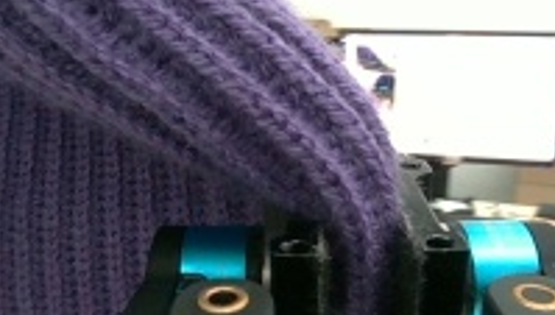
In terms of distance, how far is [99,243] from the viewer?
0.114 meters

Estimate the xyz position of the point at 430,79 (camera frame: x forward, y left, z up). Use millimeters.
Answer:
(1680, -423, 214)

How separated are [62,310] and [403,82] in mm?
1645

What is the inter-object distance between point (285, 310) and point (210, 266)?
0.013m

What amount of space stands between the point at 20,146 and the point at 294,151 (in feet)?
0.178

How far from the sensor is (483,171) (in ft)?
8.196

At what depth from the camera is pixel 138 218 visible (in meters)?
0.112

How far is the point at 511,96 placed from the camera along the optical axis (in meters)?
1.636

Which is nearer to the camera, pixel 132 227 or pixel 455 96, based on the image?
pixel 132 227

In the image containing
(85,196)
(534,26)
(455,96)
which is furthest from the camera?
(534,26)

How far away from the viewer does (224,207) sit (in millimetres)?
107

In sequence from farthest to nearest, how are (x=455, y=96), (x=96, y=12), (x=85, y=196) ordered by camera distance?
(x=455, y=96) → (x=85, y=196) → (x=96, y=12)

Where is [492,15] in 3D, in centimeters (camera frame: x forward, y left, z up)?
(289.8, -101.9, 67.2)

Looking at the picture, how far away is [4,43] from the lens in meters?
0.085

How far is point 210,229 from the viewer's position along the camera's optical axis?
95mm

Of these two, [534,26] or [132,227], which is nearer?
[132,227]

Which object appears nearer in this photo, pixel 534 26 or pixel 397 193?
pixel 397 193

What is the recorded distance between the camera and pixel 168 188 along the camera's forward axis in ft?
0.358

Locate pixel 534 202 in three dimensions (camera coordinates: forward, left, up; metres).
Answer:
(2.356, -1.003, -0.176)

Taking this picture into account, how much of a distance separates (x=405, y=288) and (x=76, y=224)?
62mm

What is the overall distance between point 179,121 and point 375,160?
0.030 metres

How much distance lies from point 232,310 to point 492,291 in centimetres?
3.2

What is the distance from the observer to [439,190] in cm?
180.1
